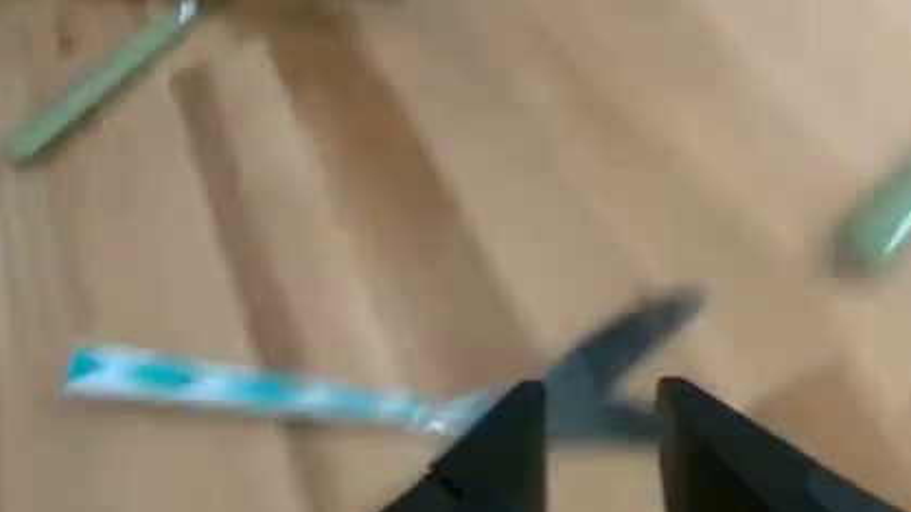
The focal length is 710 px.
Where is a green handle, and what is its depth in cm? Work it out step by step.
Position in the image: (156, 38)
Endpoints: (9, 156), (193, 9)
Size in pixels = sqrt((193 - 9)**2 + (156 - 9)**2) = 236 px
Real size ~ 10.3 cm
Depth = focal length * real size / size in pixels = 710 * 10.3 / 236 = 31.0 cm
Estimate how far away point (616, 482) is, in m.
0.212
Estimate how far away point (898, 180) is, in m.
0.254
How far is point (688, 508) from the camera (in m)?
0.087
